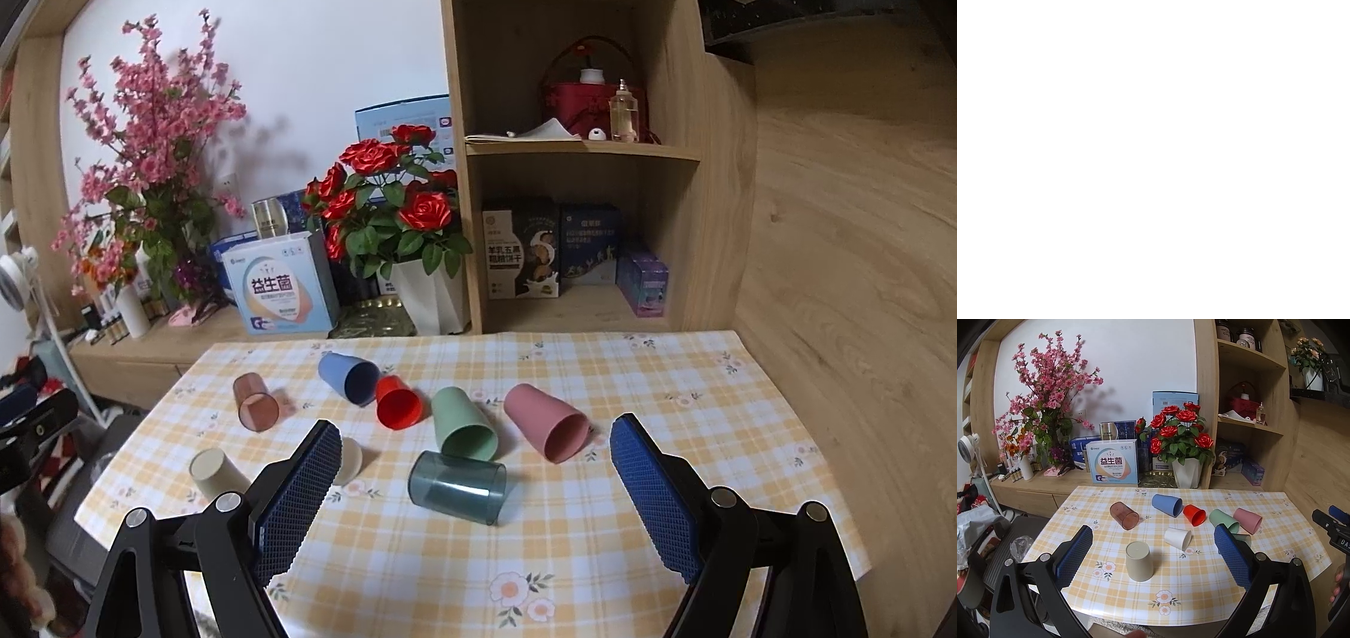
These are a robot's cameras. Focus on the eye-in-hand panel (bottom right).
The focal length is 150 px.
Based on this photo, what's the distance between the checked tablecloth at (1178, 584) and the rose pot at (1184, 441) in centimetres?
around 49.3 cm
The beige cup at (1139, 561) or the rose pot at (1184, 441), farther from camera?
the rose pot
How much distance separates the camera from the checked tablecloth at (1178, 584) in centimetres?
around 31.8 cm
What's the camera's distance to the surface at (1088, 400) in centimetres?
around 88.4 cm
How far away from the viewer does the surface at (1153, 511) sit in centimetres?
around 58.7 cm
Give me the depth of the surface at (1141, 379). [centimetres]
around 80.4 cm
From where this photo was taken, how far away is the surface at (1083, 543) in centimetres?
around 9.6 cm
